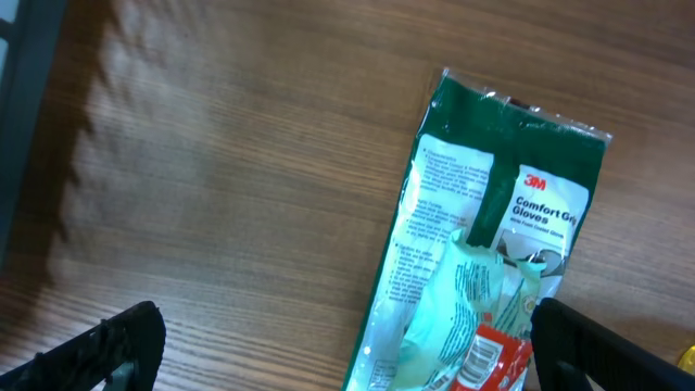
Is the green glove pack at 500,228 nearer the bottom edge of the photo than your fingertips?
No.

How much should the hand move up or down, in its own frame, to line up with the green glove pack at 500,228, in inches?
The gripper should go 2 in down.

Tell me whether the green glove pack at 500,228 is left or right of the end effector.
Pretty sure it's right.

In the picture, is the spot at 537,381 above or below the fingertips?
In the picture, the spot at 537,381 is below the fingertips.

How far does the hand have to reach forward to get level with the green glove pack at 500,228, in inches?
Around 5 in forward.

